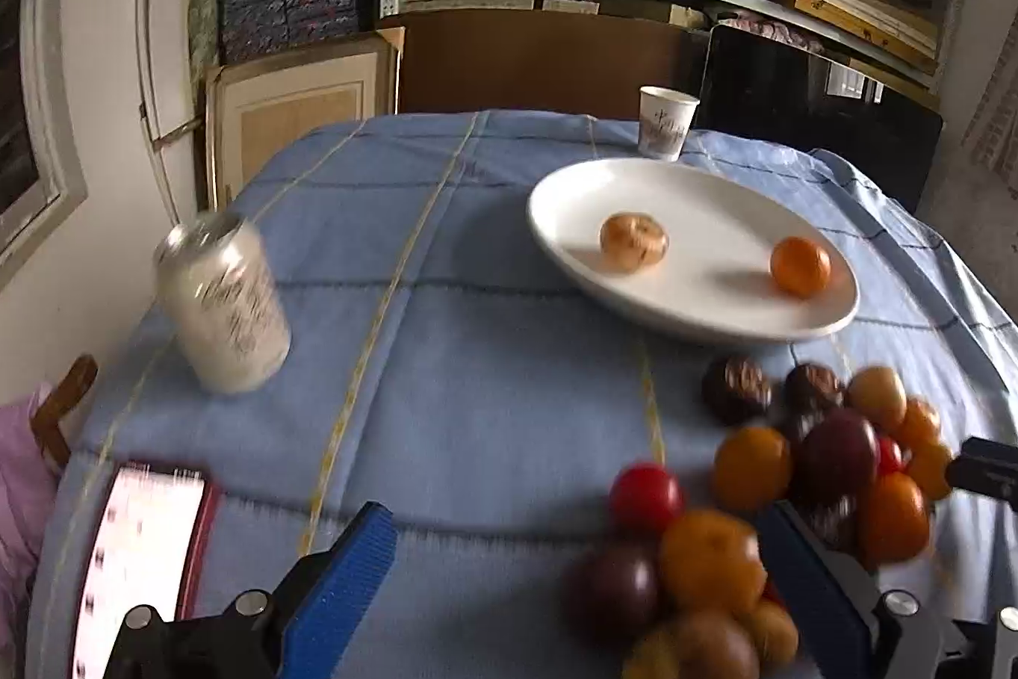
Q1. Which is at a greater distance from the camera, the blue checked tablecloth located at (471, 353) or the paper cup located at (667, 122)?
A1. The paper cup.

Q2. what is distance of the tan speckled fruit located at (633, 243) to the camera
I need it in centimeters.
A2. 28.3 centimeters.

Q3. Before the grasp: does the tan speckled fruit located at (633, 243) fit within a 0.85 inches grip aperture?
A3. No.

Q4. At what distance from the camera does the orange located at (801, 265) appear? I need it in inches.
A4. 11.6 inches.

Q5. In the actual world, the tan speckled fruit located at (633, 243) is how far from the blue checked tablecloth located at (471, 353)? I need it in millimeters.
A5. 124 millimeters.

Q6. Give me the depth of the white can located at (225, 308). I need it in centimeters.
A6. 17.1 centimeters.

